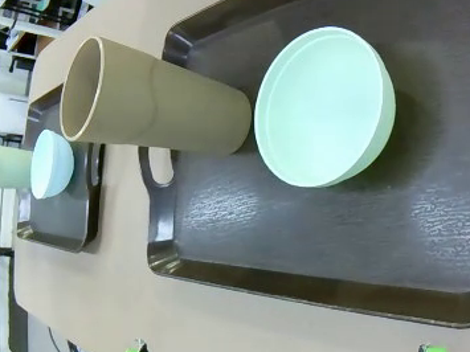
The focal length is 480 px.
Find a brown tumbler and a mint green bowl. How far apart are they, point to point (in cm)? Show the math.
Brown tumbler: pixel (154, 97), depth ≈ 36.9 cm
Mint green bowl: pixel (325, 106), depth ≈ 37.2 cm
Offset in the image plane ≈ 13.7 cm
Depth offset = 37.2 - 36.9 = 0.3 cm
Straight-line distance = sqrt(offset in the image plane^2 + depth offset^2) = sqrt(13.7^2 + 0.3^2) = 13.7 cm
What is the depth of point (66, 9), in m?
2.88
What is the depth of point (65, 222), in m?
0.77
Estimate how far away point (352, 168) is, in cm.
30.6
